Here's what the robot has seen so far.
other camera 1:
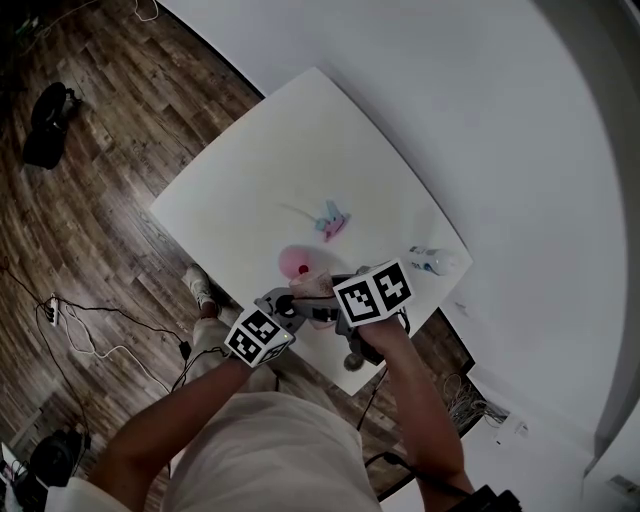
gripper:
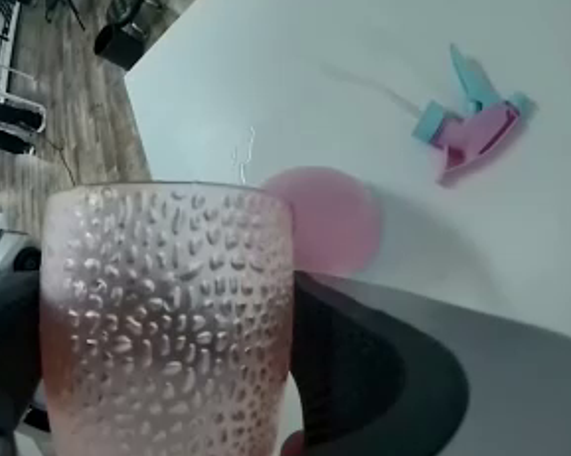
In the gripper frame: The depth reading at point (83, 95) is 174 cm.
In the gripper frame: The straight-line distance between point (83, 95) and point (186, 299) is 244 cm.
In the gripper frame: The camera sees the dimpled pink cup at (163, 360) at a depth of 5 cm.
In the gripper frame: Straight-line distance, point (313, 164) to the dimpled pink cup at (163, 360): 26 cm.
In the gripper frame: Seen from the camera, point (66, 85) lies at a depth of 188 cm.
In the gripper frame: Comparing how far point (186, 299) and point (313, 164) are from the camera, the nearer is point (186, 299).
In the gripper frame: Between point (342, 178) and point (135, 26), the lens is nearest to point (342, 178).
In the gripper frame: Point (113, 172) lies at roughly 156 cm from the camera.
